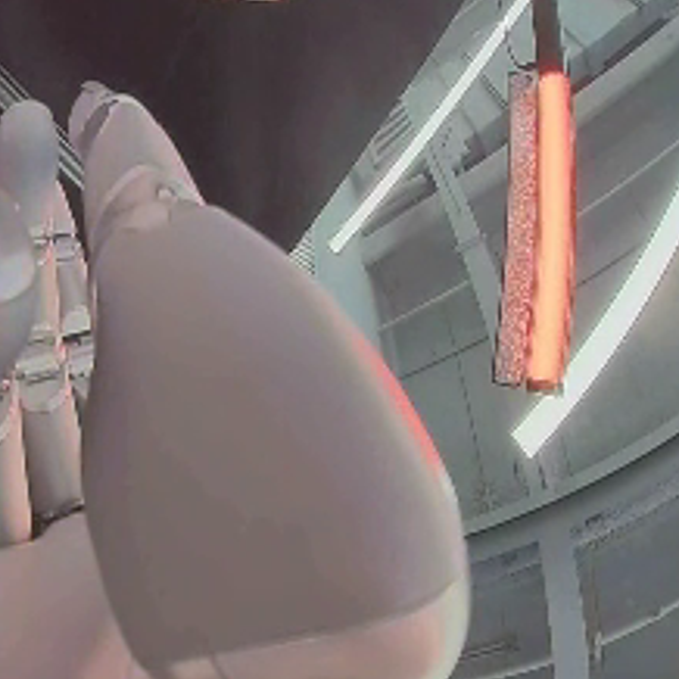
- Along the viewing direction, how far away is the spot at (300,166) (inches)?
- Approx. 56.3 in.
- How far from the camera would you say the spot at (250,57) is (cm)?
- Approx. 112.8 cm.
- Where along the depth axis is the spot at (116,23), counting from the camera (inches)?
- Approx. 34.9 in.
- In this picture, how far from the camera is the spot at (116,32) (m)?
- Approx. 0.901 m.
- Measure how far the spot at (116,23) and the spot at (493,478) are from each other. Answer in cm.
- Approx. 283.2 cm.
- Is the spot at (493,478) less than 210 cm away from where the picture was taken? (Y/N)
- N.
